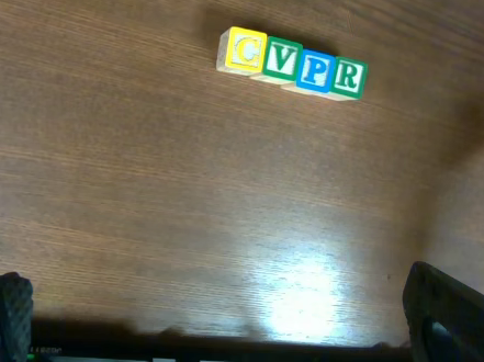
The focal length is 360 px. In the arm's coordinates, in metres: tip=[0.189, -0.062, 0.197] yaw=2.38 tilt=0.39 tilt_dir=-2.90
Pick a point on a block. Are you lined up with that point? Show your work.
Block: at (242, 43)
Spot straight below the gripper: (151, 174)
Error right in the image ~ 0.067 m
Error up in the image ~ 0.104 m
Image right, in the arm's axes = (cos(yaw), sin(yaw)) = (cos(2.38), sin(2.38)) = (-0.724, 0.690)
Image up, in the arm's axes = (-sin(yaw), cos(yaw)) = (-0.690, -0.724)
Move = error right * image right + error up * image up = 0.067 * (-0.724, 0.690) + 0.104 * (-0.690, -0.724) = (-0.120, -0.029) m
Target = tip + move = (0.189, -0.062) + (-0.120, -0.029) = (0.069, -0.091) m
Distance to move = sqrt((-0.120)**2 + (-0.029)**2) = 0.123 m
Lined up (within 0.02 m)? 0.123 >= 0.02, so no
